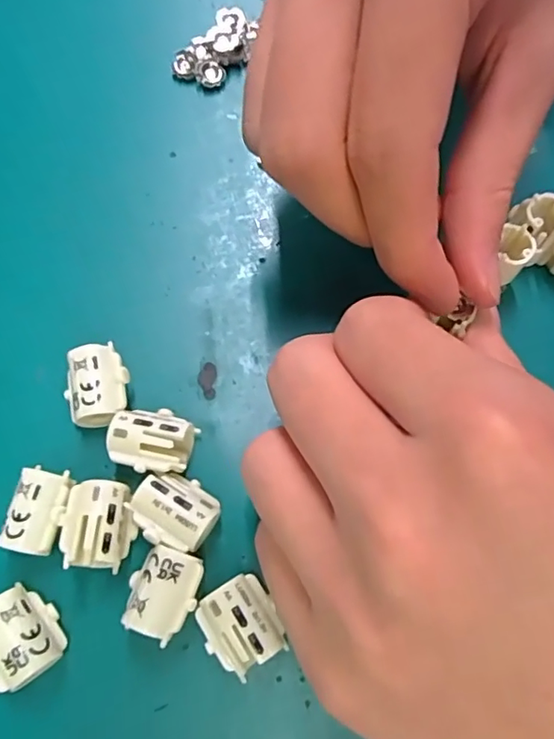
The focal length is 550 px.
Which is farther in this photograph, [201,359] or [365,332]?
[201,359]

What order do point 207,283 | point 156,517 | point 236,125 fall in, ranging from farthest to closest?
1. point 236,125
2. point 207,283
3. point 156,517

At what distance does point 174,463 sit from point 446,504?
86mm

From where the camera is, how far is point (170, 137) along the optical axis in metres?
0.210

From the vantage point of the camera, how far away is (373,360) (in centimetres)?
11.7

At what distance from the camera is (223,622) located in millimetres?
136

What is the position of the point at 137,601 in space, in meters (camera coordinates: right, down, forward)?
(-0.036, 0.060, 0.139)

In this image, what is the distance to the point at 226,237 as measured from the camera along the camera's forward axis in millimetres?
193

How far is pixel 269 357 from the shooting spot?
0.178 m

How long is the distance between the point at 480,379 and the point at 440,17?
0.073m

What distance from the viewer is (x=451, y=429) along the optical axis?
9.4 cm

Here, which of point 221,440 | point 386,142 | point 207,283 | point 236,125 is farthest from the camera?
point 236,125

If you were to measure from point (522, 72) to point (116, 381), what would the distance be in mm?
135

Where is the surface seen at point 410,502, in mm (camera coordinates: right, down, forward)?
(23, 23, 93)

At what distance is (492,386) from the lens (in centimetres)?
9.7

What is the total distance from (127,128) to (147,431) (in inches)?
4.89

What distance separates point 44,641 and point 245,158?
0.168 meters

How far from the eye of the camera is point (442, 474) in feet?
0.302

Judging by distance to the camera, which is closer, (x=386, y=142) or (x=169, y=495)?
(x=386, y=142)

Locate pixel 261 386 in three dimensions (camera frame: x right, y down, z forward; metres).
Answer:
(-0.005, 0.005, 0.174)

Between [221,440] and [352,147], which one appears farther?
[221,440]

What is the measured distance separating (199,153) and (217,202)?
23 mm

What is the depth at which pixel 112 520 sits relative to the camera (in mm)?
146
